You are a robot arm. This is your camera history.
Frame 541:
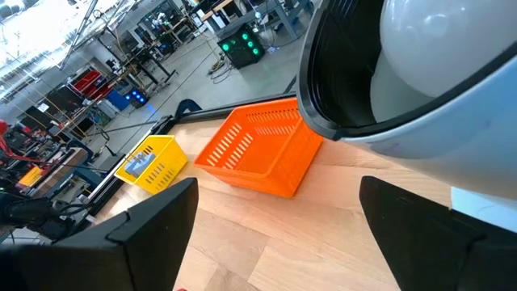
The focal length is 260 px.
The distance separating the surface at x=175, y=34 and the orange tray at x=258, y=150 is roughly 15.3 ft.
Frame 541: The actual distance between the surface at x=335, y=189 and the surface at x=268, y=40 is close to 11.4 ft.
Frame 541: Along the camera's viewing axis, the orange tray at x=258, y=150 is 1.2 ft out.
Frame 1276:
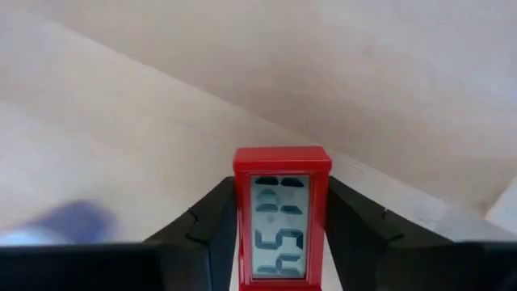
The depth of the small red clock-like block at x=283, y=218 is 0.3 ft.
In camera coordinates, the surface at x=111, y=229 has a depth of 0.5 ft.
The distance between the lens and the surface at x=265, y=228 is 0.3 ft.
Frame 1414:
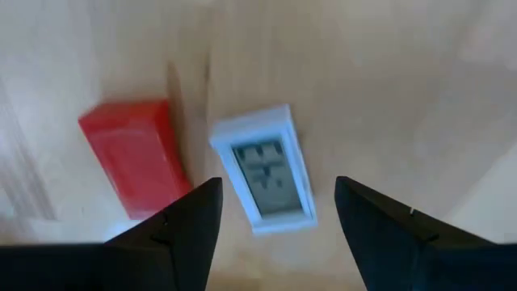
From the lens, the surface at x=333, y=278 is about 0.6 ft away.
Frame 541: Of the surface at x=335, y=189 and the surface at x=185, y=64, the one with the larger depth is the surface at x=185, y=64.
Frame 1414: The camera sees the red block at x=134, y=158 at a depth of 0.4 ft.
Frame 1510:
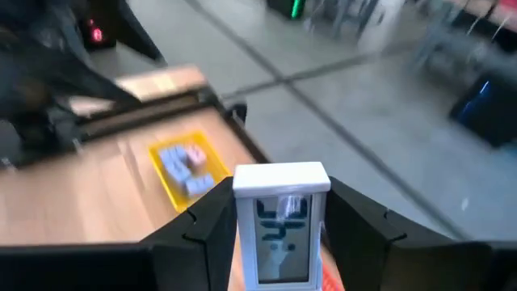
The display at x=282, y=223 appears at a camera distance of 0.3 ft.
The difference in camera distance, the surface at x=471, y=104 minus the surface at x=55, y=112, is 5.6 ft.
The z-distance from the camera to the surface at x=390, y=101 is 8.0 ft.
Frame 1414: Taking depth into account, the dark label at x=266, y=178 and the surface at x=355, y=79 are 0.2 ft apart.
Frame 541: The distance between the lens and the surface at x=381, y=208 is 0.3 ft.
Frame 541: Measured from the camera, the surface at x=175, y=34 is 14.5 ft away.
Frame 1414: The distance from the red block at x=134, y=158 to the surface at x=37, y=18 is 0.2 ft.
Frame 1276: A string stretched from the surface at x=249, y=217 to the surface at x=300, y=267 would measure 0.1 ft.
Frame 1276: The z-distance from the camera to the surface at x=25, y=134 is 0.5 ft.
